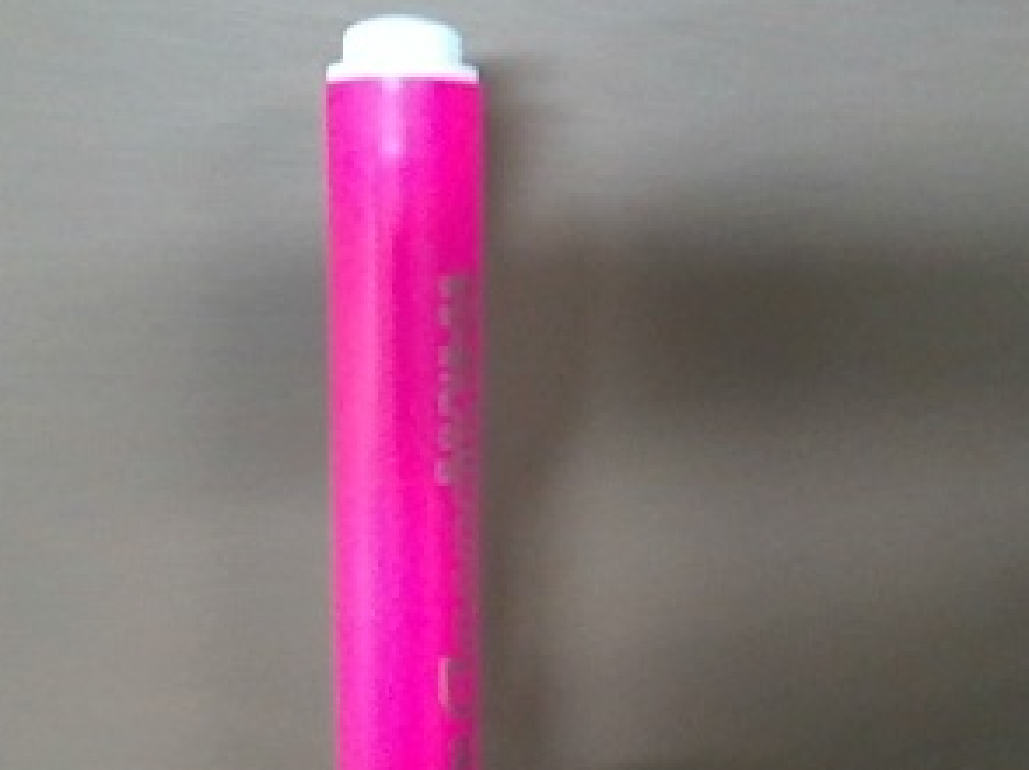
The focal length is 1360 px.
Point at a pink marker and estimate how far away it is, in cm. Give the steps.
Location: (404, 176)
Edges: (334, 489), (477, 489)
Size in the image = 477 - 334 = 143 px
Real size: about 1.5 cm
Depth = focal length * real size / size in the image = 1360 * 1.5 / 143 = 14.3 cm
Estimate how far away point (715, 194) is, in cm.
16.0
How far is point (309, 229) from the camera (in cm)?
16.6
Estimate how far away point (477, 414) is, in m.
0.141
